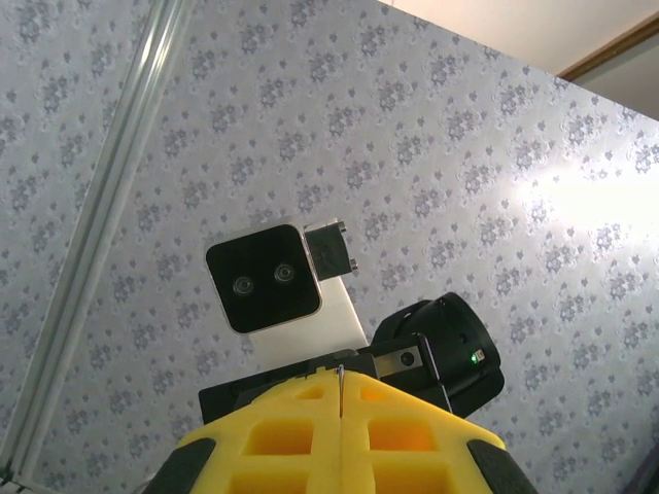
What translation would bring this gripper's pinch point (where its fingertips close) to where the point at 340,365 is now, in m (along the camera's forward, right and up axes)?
(0.059, 0.001, -0.009)

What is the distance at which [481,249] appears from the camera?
25.58 inches

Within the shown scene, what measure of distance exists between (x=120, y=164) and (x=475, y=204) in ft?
1.847

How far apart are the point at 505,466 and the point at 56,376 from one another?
0.824m

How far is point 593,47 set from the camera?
95.26 inches

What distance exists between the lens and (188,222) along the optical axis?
2.161ft

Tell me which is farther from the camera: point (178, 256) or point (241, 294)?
point (178, 256)

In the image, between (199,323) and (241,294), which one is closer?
(241,294)

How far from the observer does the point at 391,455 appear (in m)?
0.062

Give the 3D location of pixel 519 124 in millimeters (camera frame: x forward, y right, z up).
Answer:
(623, 287, 192)

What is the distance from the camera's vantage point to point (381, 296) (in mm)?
665

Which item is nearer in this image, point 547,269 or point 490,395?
point 490,395

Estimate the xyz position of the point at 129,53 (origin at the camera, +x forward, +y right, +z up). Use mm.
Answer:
(584, -300, 285)

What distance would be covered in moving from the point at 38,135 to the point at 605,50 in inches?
114.01

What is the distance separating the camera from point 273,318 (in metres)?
0.175

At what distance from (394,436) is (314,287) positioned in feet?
0.344

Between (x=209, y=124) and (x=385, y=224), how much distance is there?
32.2cm

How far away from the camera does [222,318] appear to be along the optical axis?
0.677 m

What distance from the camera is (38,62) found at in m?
0.446

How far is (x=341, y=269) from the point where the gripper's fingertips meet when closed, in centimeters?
9.3

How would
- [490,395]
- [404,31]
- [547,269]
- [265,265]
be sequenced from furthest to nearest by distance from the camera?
1. [547,269]
2. [404,31]
3. [490,395]
4. [265,265]

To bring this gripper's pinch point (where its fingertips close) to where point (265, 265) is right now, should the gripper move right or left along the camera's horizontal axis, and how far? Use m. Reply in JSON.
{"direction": "left", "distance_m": 0.030}

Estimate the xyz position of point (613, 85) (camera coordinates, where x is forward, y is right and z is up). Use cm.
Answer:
(257.6, 179.8, 104.4)

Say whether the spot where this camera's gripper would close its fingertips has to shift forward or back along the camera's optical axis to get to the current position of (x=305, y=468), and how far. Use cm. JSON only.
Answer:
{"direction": "back", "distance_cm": 3.5}

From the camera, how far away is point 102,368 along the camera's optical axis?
0.693 meters

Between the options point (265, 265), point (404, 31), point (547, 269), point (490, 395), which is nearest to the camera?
point (265, 265)

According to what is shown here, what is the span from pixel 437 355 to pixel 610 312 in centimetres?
57.6
